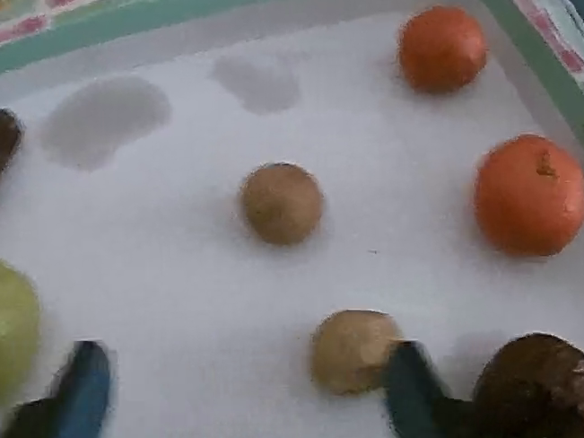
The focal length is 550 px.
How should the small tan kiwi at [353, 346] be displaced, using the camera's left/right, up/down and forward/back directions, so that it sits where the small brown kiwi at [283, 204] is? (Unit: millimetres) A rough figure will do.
left 17, then up 39, then forward 27
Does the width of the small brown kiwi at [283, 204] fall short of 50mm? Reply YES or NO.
YES
